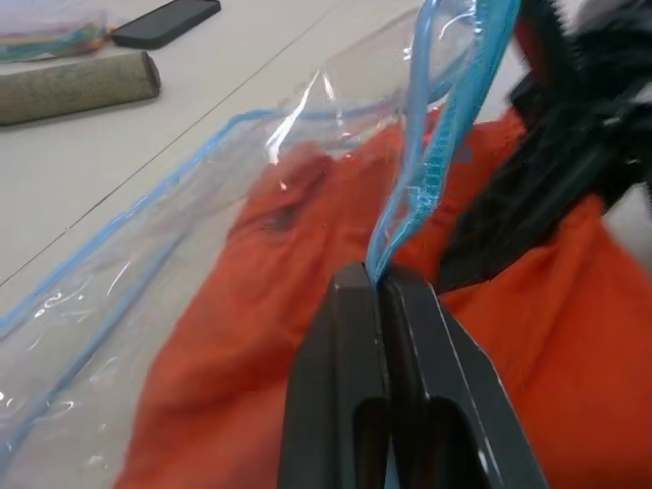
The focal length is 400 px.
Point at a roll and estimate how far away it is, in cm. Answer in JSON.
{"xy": [77, 87], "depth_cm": 34.9}
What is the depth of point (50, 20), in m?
0.471
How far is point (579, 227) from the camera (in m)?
0.113
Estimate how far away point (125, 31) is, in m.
0.450
